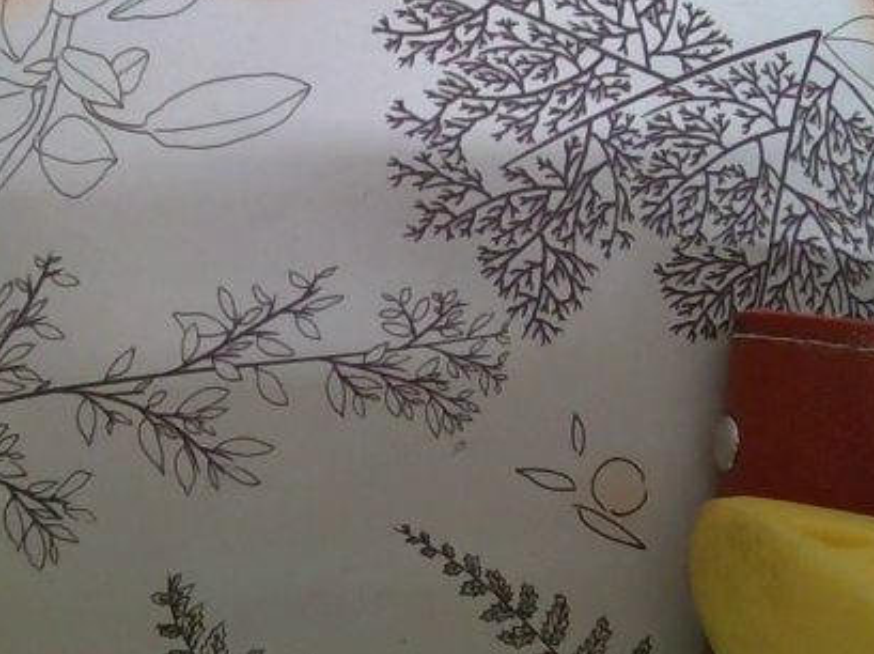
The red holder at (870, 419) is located 6.1 cm from the end effector's fingertips.
